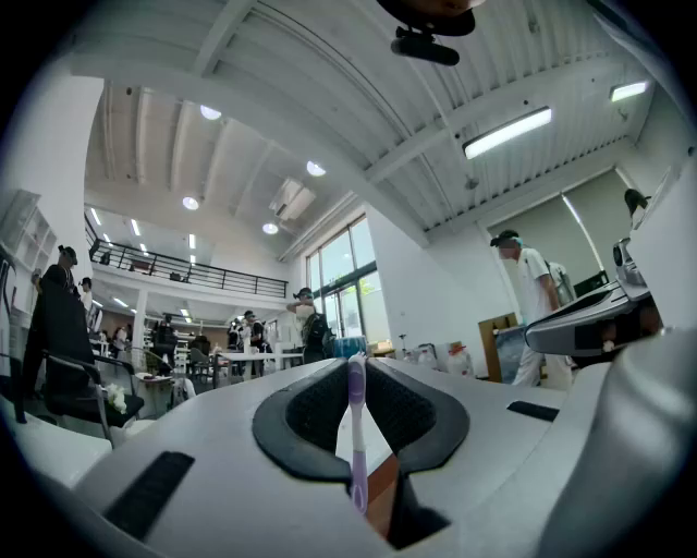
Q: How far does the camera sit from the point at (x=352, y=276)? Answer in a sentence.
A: I'd say 4.61 meters.
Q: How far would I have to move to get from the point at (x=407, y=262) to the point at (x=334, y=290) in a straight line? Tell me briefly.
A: Just about 2.52 meters.
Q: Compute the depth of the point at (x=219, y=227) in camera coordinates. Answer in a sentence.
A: The point at (x=219, y=227) sits about 5.07 meters away.
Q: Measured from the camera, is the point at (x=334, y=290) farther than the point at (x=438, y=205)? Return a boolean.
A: True
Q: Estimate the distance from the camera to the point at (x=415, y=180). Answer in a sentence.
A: It's roughly 1.90 meters from the lens.
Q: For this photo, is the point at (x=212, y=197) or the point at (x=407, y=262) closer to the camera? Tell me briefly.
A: Going with the point at (x=407, y=262).
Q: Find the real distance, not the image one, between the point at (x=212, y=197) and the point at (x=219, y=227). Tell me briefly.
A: Looks like 1.12 meters.
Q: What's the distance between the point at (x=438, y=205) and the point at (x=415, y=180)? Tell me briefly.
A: Looks like 0.75 meters.
